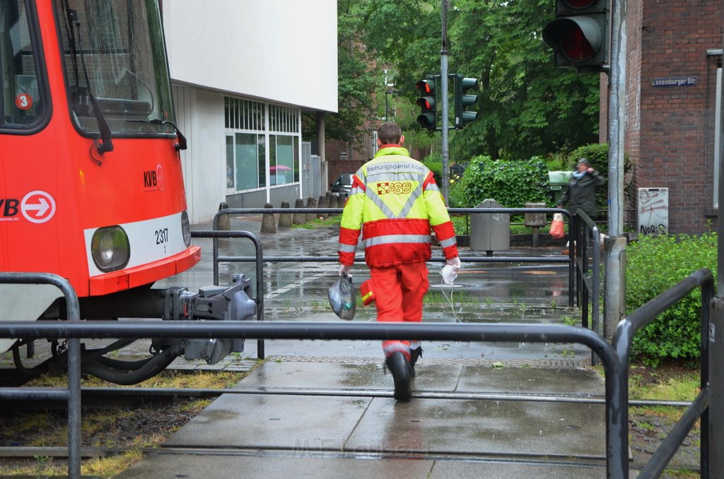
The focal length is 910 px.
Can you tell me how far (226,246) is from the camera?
20031 mm

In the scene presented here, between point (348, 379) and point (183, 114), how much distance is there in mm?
19216

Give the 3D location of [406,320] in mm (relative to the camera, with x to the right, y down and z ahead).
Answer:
(322, 591, 6641)

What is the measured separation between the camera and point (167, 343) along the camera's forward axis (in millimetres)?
6121

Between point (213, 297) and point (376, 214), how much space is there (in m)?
1.28

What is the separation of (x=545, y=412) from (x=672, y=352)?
6.11 feet

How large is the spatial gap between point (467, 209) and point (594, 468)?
5043mm

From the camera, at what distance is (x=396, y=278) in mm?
6434

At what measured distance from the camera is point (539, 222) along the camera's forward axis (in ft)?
60.7

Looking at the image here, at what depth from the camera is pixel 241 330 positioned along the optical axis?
9.21 feet

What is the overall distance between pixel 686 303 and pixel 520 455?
2.81 meters

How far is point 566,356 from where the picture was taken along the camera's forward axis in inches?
300

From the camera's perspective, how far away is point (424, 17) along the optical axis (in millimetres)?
48531

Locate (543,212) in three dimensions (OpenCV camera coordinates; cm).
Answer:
(181, -27, 907)

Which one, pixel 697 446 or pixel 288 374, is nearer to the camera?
pixel 697 446

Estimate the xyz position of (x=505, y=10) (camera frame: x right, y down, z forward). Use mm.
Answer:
(5735, -9145, 36281)

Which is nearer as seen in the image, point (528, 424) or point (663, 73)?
point (528, 424)

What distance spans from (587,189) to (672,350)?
808cm

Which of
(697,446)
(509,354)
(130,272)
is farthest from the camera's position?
(509,354)

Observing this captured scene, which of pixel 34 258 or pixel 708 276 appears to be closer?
pixel 708 276

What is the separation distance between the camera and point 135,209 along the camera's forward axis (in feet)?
20.1

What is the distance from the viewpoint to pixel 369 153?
70812 millimetres

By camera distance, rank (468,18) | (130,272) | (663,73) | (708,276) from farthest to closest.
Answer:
(468,18) → (663,73) → (130,272) → (708,276)
